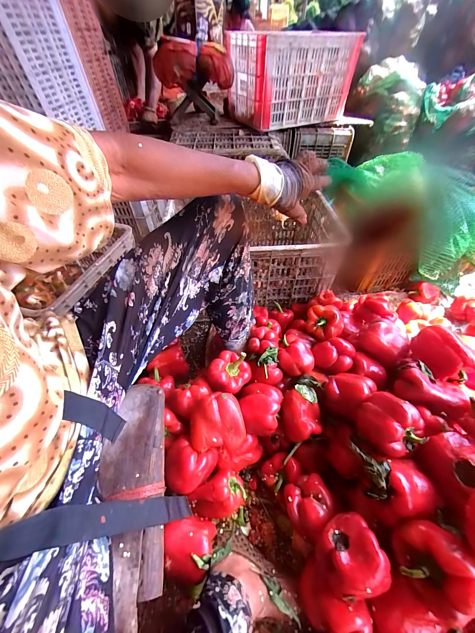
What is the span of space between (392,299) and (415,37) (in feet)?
4.346

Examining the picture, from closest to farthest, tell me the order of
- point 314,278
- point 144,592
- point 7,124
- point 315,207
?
point 7,124, point 144,592, point 314,278, point 315,207

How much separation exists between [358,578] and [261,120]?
55.66 inches

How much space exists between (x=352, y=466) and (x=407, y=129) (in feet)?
5.011

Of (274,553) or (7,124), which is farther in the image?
(274,553)

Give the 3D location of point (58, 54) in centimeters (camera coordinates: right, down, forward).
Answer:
(-57.7, -84.6, 78.8)

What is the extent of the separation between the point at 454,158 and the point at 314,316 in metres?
1.240

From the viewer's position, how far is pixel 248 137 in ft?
3.586

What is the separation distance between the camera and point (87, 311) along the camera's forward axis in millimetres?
372

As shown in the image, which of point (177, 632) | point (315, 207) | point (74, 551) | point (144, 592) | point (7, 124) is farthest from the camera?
point (315, 207)

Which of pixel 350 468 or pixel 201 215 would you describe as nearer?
pixel 201 215

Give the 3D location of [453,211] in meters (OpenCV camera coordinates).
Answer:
(0.606, -0.296, 0.685)

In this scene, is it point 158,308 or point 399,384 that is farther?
point 399,384

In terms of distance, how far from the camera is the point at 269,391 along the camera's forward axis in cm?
53.3

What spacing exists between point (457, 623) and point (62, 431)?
506 millimetres

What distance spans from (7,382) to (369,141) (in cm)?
169.7

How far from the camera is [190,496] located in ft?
1.584

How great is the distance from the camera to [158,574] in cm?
31.4

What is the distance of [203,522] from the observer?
441 mm

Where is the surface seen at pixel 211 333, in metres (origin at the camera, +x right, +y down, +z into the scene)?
(-0.085, 0.055, 0.800)

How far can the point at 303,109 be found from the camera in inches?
42.94

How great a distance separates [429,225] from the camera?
0.736 metres

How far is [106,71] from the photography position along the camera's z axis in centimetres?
107.2
